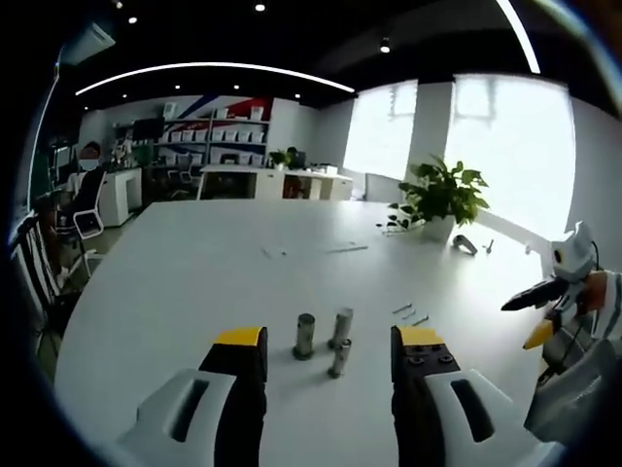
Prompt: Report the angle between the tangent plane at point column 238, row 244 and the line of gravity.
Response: approximately 90 deg

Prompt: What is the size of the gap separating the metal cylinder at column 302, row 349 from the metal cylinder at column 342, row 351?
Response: approximately 0.032 m

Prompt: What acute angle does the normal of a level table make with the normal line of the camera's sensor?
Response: approximately 70 deg

